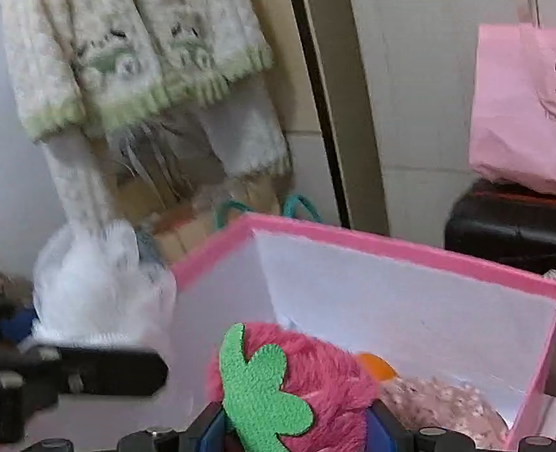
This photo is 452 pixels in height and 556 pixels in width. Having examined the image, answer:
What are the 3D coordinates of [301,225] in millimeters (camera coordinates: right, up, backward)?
(14, 0, -295)

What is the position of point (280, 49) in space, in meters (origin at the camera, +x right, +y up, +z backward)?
(0.003, 0.441, -1.146)

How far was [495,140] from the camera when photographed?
719mm

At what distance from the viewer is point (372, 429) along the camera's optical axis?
4.83 inches

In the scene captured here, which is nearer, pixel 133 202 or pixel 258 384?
pixel 258 384

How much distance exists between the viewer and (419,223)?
1.047m

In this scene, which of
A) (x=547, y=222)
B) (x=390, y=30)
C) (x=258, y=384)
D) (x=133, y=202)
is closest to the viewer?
(x=258, y=384)

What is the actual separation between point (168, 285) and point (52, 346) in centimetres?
6.0

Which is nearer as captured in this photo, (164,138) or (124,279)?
(124,279)

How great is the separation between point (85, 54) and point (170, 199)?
30.60 inches

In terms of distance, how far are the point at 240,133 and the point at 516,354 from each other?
41.61 inches

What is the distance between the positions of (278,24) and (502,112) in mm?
614

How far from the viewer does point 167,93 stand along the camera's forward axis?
956 millimetres

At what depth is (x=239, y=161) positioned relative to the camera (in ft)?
4.103

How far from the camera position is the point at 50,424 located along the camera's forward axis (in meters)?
0.220

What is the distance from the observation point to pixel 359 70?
1.191 meters

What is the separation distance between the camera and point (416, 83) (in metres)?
0.891

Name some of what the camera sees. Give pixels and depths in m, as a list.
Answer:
- plush strawberry (325, 428): 0.127 m
